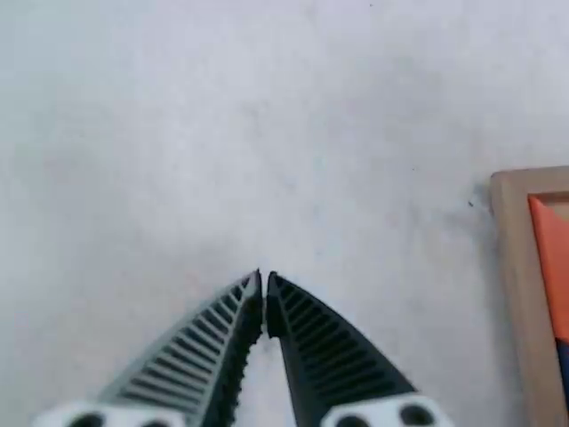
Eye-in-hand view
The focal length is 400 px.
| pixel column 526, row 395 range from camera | 5.4 inches. |
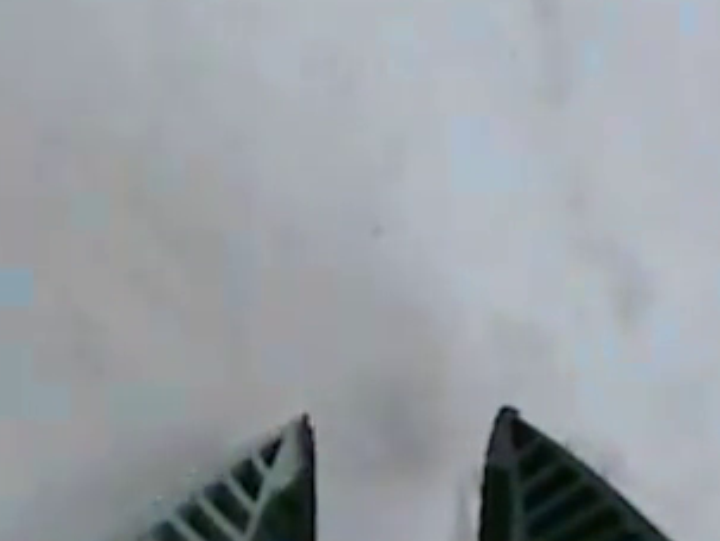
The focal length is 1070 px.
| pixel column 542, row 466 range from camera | 4.5 inches. |
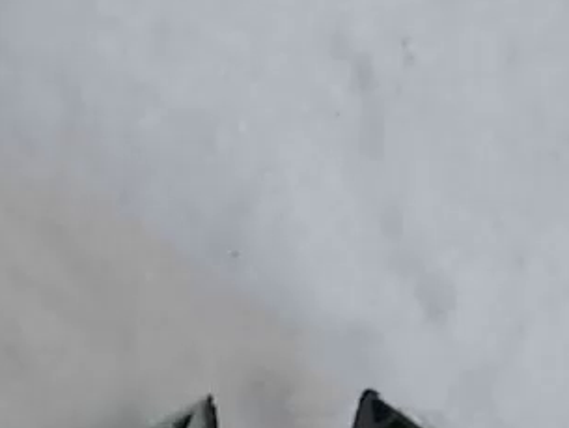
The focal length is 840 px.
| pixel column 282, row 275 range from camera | 5.3 inches. |
